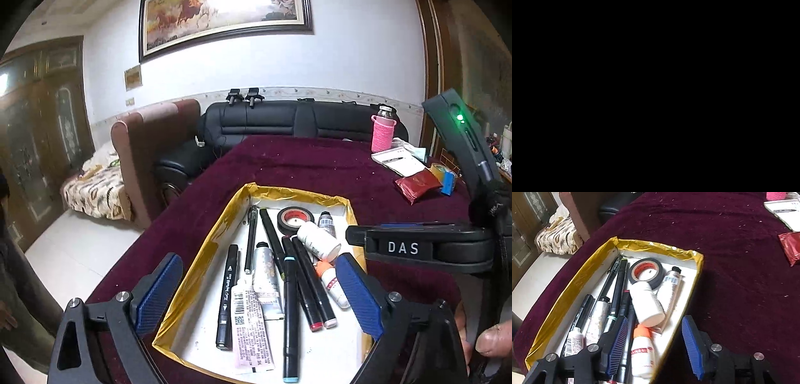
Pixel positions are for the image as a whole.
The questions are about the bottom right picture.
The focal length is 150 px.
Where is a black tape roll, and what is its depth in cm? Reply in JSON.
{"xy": [647, 272], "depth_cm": 25.9}
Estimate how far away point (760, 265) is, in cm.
22.2
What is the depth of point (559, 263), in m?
1.782
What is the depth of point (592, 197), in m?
1.134
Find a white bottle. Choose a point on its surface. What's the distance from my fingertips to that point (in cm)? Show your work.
Where the fingertips would meet: at (655, 322), depth ≈ 12.9 cm
White bottle: at (647, 303), depth ≈ 18.5 cm
Forward = object depth - fingertip depth = 18.5 - 12.9 = 5.6 cm
Right of the fingertips ≈ -1.0 cm
Down from the fingertips ≈ -0.9 cm
Distance = sqrt(forward^2 + right^2 + down^2) = sqrt(5.6^2 + (-1.0)^2 + (-0.9)^2) = 5.8 cm
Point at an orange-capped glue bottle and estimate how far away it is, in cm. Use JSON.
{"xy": [642, 352], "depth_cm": 15.6}
